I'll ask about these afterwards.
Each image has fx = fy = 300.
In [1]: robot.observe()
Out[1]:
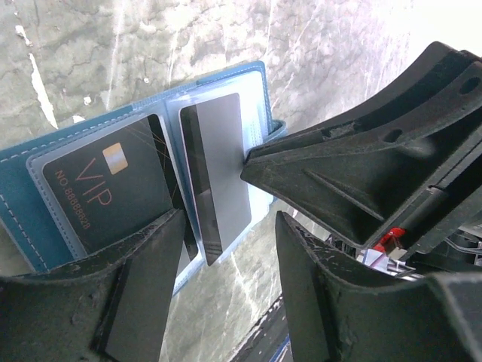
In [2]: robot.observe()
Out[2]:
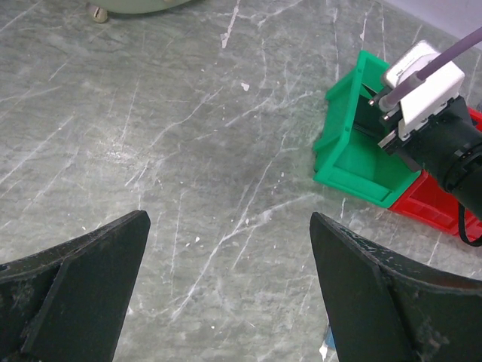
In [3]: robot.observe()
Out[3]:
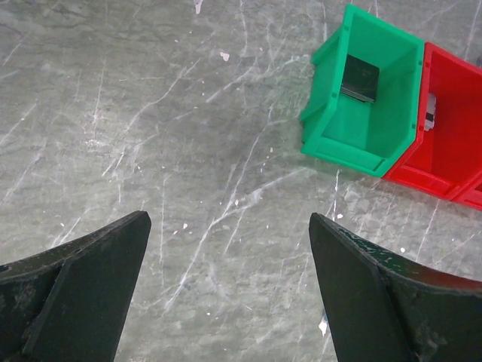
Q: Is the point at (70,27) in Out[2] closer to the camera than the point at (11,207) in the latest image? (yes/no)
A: no
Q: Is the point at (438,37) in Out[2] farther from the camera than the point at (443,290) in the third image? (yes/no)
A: yes
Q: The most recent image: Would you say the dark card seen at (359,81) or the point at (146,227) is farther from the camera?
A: dark card seen at (359,81)
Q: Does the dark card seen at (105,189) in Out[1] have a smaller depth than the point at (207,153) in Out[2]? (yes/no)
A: yes
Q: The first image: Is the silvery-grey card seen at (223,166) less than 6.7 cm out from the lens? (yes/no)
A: no
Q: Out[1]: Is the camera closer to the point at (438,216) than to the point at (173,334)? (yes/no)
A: yes
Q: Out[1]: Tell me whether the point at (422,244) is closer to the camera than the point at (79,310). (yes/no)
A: no
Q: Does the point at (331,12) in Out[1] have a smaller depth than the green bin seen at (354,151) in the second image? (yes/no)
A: yes
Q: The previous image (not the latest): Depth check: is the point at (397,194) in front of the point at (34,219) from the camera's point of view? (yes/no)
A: no
